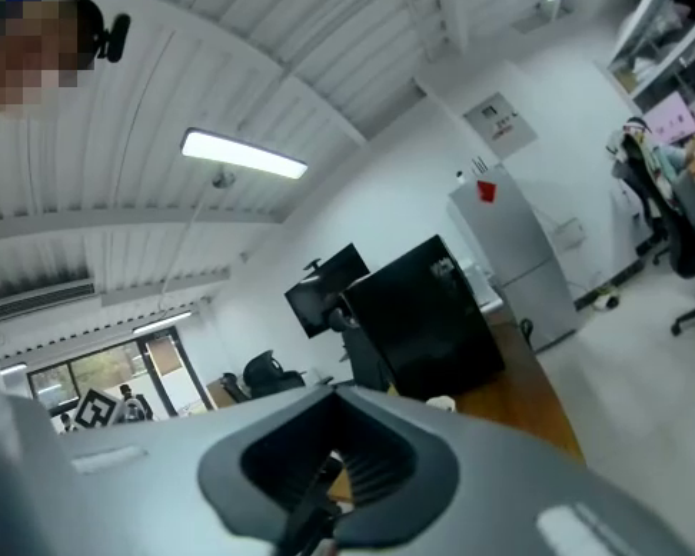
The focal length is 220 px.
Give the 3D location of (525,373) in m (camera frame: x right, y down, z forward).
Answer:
(0.517, 0.270, 0.493)

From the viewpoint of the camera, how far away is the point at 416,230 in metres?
2.228

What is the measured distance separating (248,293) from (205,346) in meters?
2.030

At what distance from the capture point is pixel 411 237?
7.437 feet

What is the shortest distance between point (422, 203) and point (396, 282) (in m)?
1.817

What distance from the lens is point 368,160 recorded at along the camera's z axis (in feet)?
7.800

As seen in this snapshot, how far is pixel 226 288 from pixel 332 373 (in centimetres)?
285.8

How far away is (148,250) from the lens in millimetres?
2082

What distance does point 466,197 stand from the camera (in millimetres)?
1494

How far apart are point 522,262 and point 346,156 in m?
2.212

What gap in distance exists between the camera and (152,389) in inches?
129.26

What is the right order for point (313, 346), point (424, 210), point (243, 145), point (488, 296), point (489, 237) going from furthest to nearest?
point (313, 346) → point (424, 210) → point (489, 237) → point (243, 145) → point (488, 296)

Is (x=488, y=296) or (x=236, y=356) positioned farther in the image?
(x=236, y=356)

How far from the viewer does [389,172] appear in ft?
7.458

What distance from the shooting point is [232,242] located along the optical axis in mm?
3199

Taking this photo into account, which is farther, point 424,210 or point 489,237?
point 424,210

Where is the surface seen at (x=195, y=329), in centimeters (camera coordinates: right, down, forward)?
(-356.4, 119.8, 428.2)
